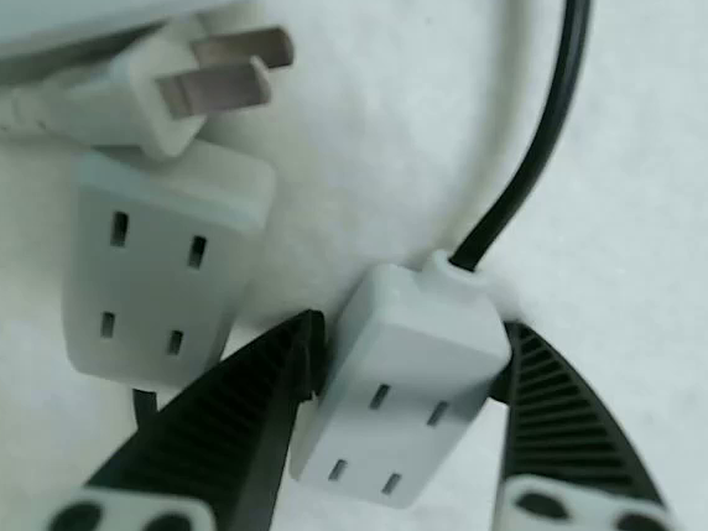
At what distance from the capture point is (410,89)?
0.088 meters

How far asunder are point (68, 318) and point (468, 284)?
0.072 meters

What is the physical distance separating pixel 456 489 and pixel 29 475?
0.117 m

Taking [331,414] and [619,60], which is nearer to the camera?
[619,60]

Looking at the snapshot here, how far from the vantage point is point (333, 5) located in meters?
0.082

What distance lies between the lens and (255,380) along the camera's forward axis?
0.102 meters

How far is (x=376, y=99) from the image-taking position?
0.090 m

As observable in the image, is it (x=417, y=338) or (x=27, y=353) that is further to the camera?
(x=27, y=353)

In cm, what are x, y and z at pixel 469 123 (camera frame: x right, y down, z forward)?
(1.9, -2.3, 9.1)

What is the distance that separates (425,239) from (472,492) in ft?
0.253

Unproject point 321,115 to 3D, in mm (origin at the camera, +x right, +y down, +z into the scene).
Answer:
(-5, -25, 92)

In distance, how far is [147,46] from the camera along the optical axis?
2.86 inches

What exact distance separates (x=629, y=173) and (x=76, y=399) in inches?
5.09

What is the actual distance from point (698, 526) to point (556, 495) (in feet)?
0.331

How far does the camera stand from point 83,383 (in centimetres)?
13.3

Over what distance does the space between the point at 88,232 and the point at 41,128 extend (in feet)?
0.059

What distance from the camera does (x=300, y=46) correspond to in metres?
0.086

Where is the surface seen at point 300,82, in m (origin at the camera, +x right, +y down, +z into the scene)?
(-0.009, -0.029, 0.089)

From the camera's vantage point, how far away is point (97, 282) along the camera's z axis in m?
0.093

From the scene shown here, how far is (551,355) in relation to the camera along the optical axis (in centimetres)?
10.7
